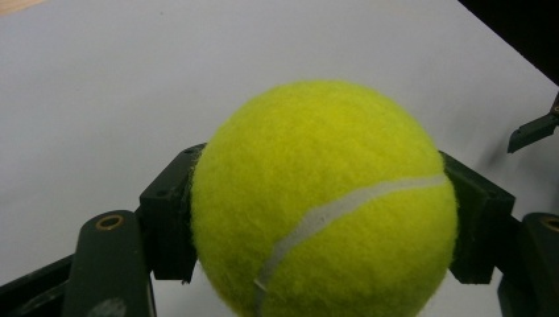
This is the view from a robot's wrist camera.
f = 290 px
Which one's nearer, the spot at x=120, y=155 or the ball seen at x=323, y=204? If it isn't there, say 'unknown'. The ball seen at x=323, y=204
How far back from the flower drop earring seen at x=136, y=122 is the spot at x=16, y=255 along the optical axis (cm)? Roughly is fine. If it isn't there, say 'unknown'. unknown
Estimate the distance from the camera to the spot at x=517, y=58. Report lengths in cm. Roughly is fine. 39cm
